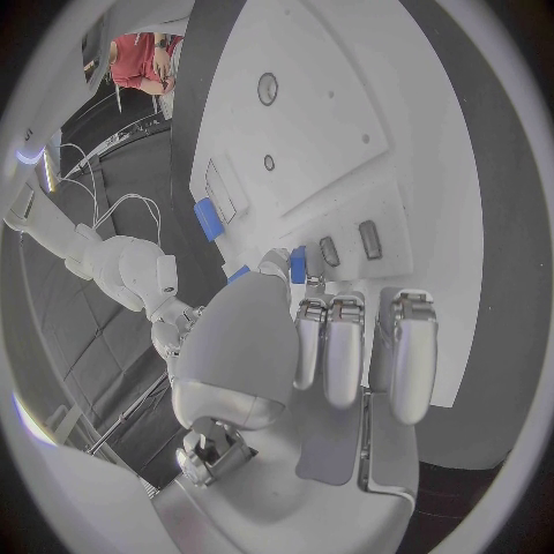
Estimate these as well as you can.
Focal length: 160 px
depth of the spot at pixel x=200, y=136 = 7 in.
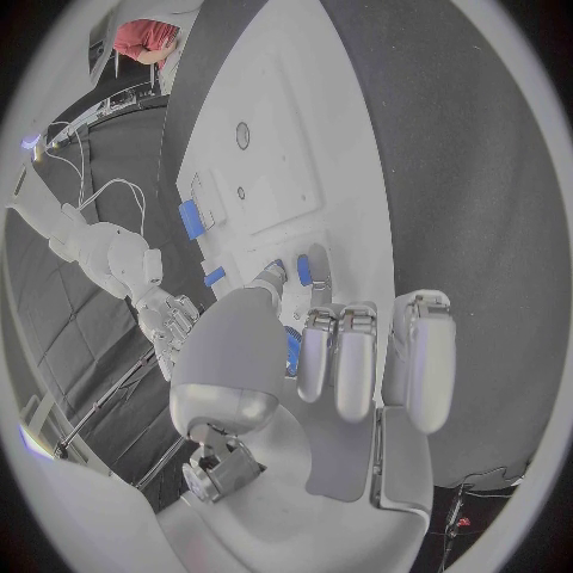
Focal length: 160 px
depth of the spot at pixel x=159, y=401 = 31 in.
